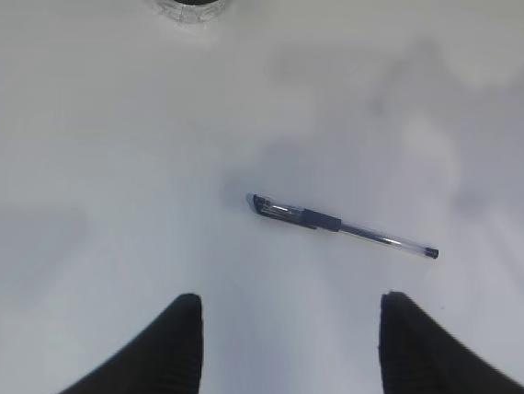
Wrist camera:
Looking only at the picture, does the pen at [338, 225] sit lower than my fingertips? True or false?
False.
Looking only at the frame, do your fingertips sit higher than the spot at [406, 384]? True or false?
True.
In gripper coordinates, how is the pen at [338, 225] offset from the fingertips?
It's 4 cm right, 6 cm down and 21 cm forward.
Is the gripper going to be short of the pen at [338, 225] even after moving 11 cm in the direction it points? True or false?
True
